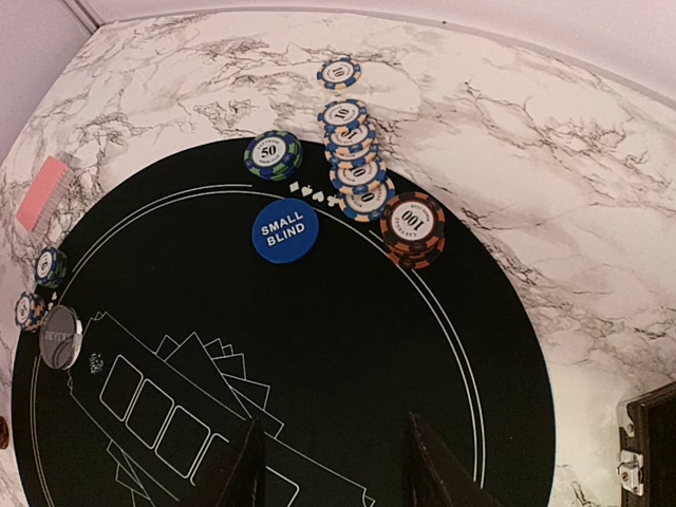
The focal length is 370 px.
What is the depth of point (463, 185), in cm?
24.1
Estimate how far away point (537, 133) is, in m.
0.242
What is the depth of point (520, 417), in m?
0.182
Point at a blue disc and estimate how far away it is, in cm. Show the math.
Position in the image: (285, 231)
Endpoints: (252, 231), (318, 231)
Apparent span = 318 - 252 = 66 px
True span ≈ 4.8 cm
Distance = focal length × true span / apparent span = 370 × 4.8 / 66 = 26.9 cm
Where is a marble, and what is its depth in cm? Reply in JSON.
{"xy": [550, 157], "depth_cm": 23.3}
